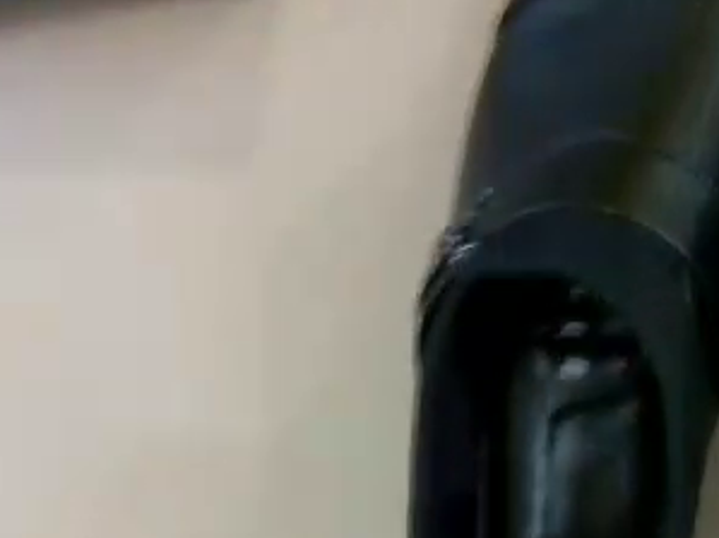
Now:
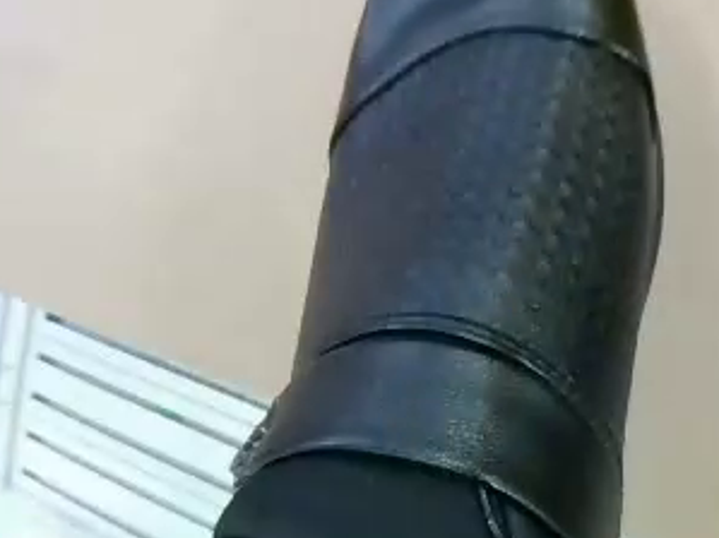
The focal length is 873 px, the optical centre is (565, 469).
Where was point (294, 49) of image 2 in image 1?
out of view
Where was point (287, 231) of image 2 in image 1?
out of view
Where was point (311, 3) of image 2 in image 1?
out of view
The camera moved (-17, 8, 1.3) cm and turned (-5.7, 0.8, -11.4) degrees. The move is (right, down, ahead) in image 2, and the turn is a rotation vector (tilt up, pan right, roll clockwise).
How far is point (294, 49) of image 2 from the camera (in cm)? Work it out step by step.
Match in image 1: out of view, so can't triangulate
Estimated depth ≈ 32.2 cm
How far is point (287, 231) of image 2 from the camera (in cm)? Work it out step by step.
Match in image 1: out of view, so can't triangulate
Estimated depth ≈ 33.8 cm
